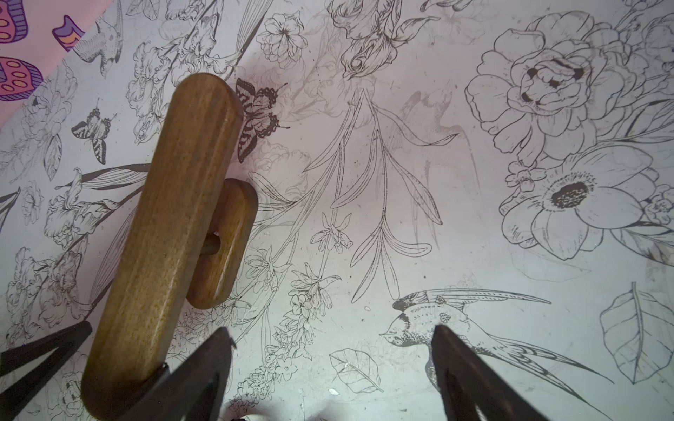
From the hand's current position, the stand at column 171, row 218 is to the left.
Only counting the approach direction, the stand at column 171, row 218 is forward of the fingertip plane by 3.2 inches.
